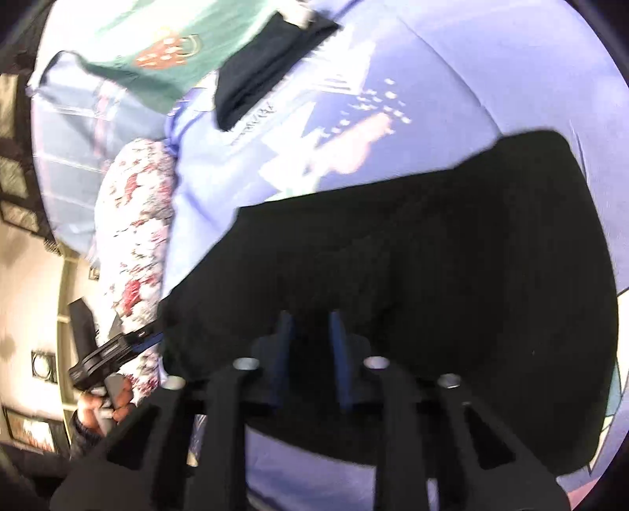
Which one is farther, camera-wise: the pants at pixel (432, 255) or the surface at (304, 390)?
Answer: The surface at (304, 390).
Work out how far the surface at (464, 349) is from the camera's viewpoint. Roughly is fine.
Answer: 106 mm.
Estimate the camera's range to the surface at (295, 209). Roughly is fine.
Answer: 221 mm.
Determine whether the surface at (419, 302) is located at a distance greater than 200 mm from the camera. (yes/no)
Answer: No.
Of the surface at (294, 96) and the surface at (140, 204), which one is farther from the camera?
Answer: The surface at (140, 204).
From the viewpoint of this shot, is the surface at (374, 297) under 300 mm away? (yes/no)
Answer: Yes.
